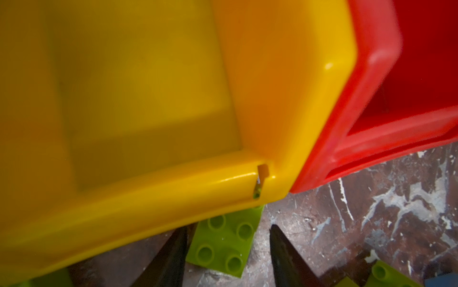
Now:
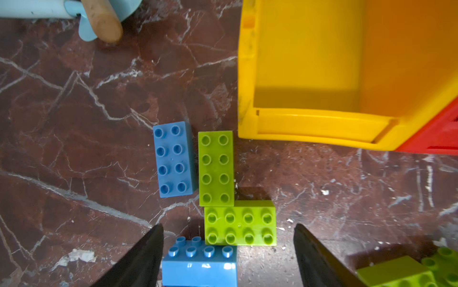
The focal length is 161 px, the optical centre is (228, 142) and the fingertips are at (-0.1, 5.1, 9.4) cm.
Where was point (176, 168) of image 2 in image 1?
out of view
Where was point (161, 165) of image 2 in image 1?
out of view
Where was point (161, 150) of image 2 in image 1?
out of view
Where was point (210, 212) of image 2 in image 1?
out of view
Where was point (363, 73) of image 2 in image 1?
[229, 82]
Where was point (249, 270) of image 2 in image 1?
out of view
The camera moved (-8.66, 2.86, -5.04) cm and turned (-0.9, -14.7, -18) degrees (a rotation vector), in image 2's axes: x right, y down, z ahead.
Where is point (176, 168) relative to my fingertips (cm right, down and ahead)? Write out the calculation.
Same point in image 1: out of view, so can't triangulate
Depth ≈ 14.8 cm
Right of the camera ≈ -4.7 cm
Down from the camera ≈ 2.2 cm
Offset = (right, down, depth) − fingertips = (-4.7, 2.2, 14.8) − (-0.1, 5.1, 9.4) = (-4.6, -2.9, 5.4) cm
Between the fingers? no
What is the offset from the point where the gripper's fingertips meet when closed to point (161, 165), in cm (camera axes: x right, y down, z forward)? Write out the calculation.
Same point in image 1: out of view, so can't triangulate
Depth ≈ 14.7 cm
Right of the camera = (x − centre x) × depth / focal length = (161 − 228) × 14.7 / 161 = -6.1 cm
Down from the camera = (y − centre y) × depth / focal length = (165 − 142) × 14.7 / 161 = 2.1 cm
Offset = (right, down, depth) − fingertips = (-6.1, 2.1, 14.7) − (-0.1, 5.1, 9.4) = (-6.0, -3.0, 5.3) cm
Between the fingers? no
